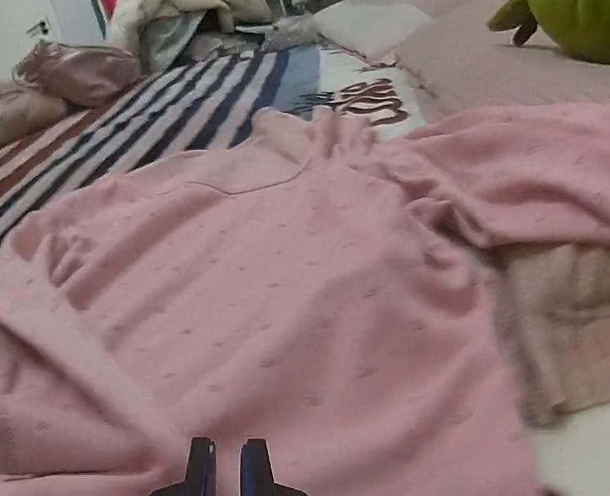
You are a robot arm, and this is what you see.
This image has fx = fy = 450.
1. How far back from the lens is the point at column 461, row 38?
482 mm
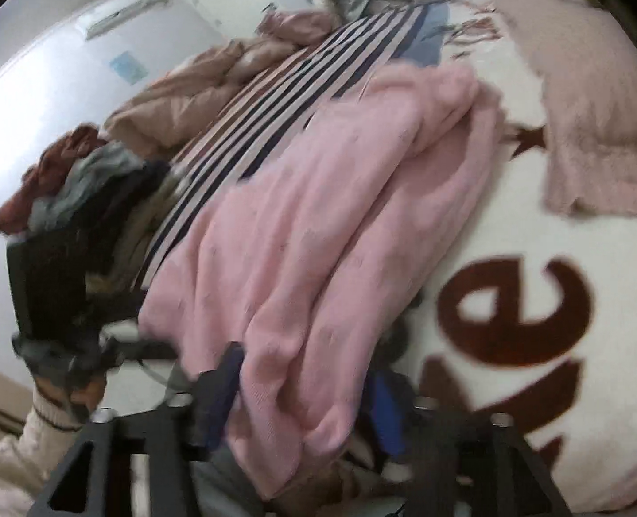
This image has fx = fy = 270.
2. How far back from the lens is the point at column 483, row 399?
83 mm
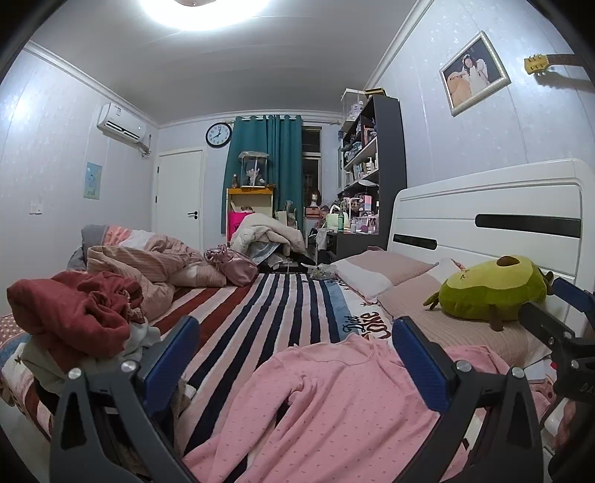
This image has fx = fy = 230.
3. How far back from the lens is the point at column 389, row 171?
1634 mm
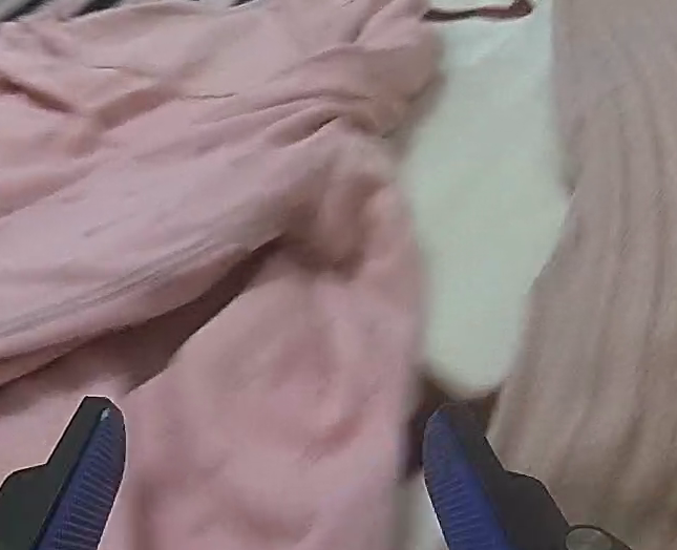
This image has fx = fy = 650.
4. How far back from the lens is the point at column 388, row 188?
222 mm
